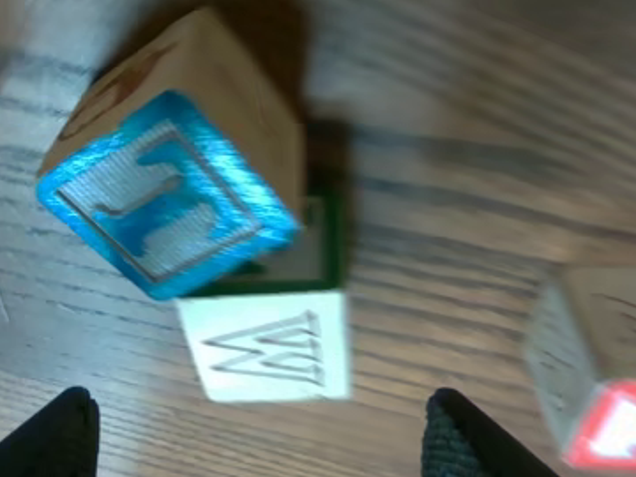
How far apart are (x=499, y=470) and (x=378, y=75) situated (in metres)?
0.065

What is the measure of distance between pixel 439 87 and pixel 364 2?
2.1 centimetres

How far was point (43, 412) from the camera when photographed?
0.079 meters

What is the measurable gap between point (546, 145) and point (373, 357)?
0.229 feet

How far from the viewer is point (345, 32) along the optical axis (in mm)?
97

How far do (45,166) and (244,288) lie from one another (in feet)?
0.122

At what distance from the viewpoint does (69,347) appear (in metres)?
0.151

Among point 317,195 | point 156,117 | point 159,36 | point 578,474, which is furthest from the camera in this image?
point 578,474

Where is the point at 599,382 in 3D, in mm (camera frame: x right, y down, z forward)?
(51, 26, 112)

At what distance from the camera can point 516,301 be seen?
0.141 m

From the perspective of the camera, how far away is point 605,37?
3.91 inches

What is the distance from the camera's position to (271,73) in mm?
101

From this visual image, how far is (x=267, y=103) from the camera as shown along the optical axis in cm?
9.6

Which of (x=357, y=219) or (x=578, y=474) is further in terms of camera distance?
(x=578, y=474)

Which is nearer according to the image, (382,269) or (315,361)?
(315,361)

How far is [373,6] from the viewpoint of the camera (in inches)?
3.71

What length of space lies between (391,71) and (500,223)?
0.043 metres

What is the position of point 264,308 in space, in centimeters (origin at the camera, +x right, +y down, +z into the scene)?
(-0.9, 1.2, 9.7)

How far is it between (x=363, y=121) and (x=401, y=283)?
0.145ft

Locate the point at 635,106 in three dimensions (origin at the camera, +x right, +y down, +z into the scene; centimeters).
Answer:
(5.6, -2.4, 10.8)

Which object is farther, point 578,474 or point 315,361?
point 578,474

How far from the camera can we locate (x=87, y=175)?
3.09 inches

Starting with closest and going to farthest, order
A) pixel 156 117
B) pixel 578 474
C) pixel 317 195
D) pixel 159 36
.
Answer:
pixel 156 117 < pixel 159 36 < pixel 317 195 < pixel 578 474
